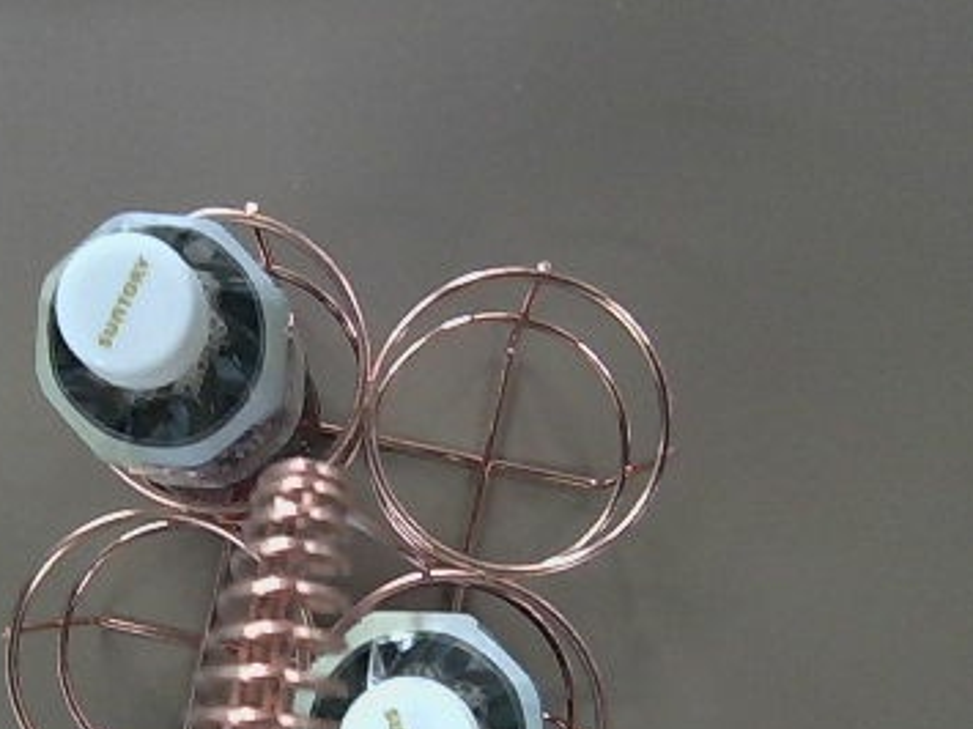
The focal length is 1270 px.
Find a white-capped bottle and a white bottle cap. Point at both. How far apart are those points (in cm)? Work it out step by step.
White-capped bottle: at (165, 346), depth: about 26.6 cm
White bottle cap: at (130, 305), depth: about 26.3 cm
Offset in the image plane: about 1.1 cm
Depth offset = 26.6 - 26.3 = 0.3 cm
Straight-line distance = sqrt(offset in the image plane^2 + depth offset^2) = sqrt(1.1^2 + 0.3^2) = 1.1 cm
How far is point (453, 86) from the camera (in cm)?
48.1
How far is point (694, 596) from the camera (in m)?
0.470
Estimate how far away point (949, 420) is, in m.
0.468
